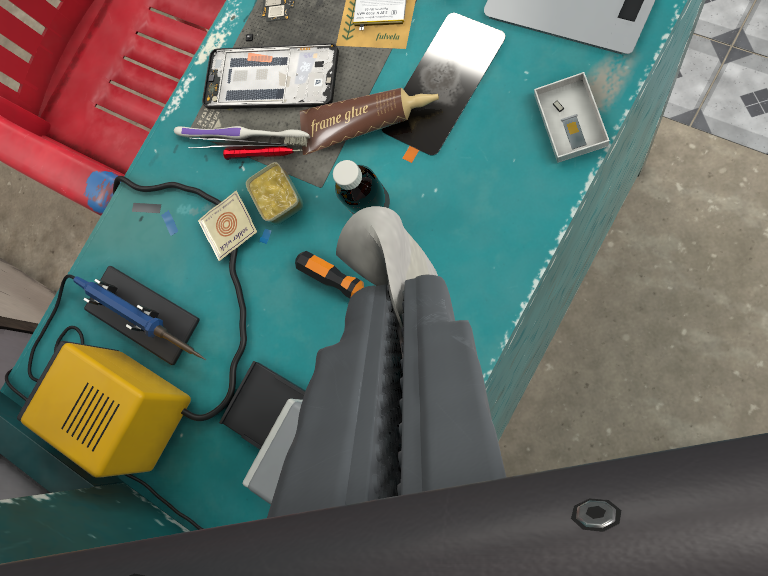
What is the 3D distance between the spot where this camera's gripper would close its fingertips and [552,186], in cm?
51.6

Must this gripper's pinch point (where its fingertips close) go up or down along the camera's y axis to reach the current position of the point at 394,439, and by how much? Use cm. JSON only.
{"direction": "down", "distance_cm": 2.1}

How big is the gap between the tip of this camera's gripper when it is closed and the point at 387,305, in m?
0.016

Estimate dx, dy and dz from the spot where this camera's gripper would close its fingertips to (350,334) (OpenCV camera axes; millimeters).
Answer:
(-14, 2, -34)

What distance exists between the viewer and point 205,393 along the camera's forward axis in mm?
709

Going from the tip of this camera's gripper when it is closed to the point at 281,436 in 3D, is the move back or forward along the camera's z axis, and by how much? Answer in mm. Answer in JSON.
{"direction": "forward", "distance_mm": 362}

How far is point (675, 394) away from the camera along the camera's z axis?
50.84 inches

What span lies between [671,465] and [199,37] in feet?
4.358

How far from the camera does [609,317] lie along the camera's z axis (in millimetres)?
1351

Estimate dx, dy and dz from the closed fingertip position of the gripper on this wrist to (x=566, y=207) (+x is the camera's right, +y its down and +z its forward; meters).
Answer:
(0.178, -0.090, 0.468)

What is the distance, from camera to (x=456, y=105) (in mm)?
702

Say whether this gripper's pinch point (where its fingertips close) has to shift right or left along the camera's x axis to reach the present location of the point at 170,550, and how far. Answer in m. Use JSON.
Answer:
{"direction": "left", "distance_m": 0.031}

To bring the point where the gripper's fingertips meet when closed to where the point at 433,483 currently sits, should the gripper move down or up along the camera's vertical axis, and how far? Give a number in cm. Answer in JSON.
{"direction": "down", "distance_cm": 1.9}

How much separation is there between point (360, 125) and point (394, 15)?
0.142m

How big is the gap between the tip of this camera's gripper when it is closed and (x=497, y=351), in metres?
0.471

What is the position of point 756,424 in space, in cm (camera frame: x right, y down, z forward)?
(71.4, 26.2, 124.6)

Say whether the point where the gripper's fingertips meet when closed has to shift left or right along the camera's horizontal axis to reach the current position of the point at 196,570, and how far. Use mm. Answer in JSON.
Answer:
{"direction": "left", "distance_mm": 26}

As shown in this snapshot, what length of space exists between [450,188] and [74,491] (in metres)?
0.482

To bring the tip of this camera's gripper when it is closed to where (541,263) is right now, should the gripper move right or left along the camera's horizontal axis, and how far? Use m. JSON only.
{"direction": "right", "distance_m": 0.151}

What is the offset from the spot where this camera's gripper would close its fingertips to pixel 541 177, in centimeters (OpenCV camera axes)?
(15.5, -12.2, 48.0)
